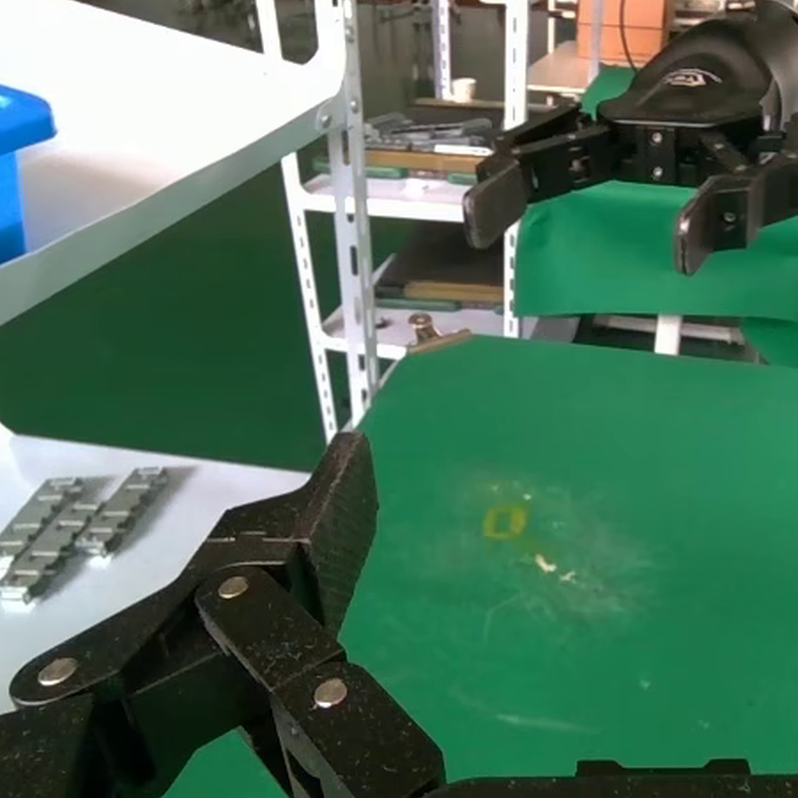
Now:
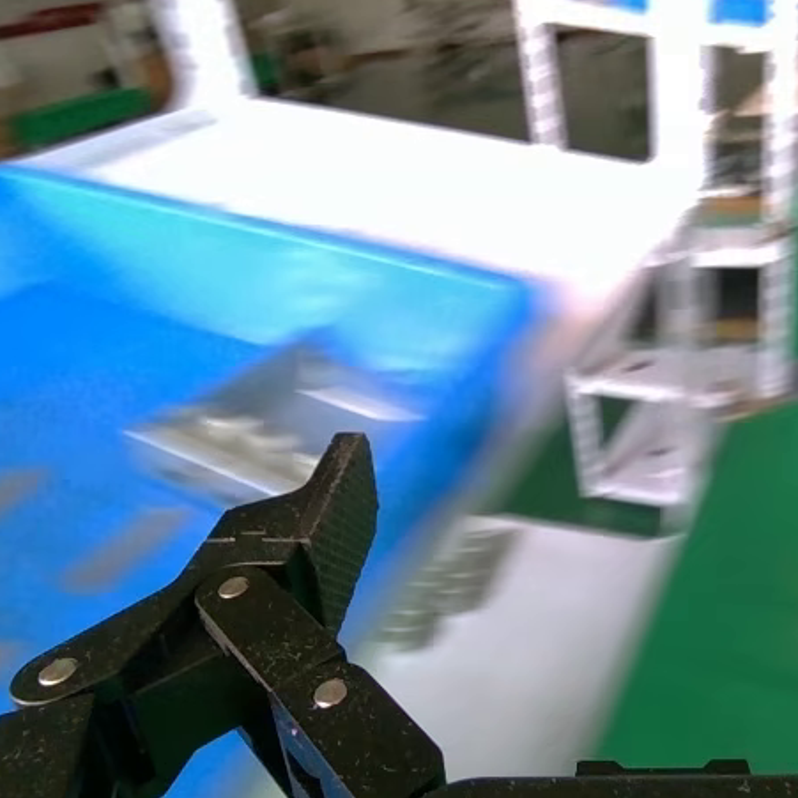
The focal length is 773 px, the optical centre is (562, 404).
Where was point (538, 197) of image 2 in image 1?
[171, 89]
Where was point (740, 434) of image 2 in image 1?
[421, 365]
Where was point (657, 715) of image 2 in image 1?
hidden
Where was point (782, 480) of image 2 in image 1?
[453, 406]
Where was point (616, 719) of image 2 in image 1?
hidden
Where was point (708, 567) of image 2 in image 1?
hidden
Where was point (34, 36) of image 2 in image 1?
out of view
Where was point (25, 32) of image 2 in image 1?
out of view
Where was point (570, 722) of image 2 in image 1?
hidden
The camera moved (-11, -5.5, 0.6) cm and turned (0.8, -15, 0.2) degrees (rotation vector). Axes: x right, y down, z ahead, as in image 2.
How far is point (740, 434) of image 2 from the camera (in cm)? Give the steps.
In image 1: (421, 365)
Lens distortion: small
With the camera's turn undone = (421, 365) rotated by (-0.8, 15, -0.2) degrees = (625, 376)
Shift in x = 625 - 740 = -115 px
Pixels from centre = 625 - 562 = 63 px
Depth = (focal length * move right - pixels from centre * move ahead) / shift = (773 * (-11) - 63 * 0.6) / (-115) = (-8503 - 37.8) / (-115) = -8540.8 / (-115) = 74.3 cm
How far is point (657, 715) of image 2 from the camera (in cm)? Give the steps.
In image 1: hidden, so can't triangulate
Depth ≈ 49.7 cm
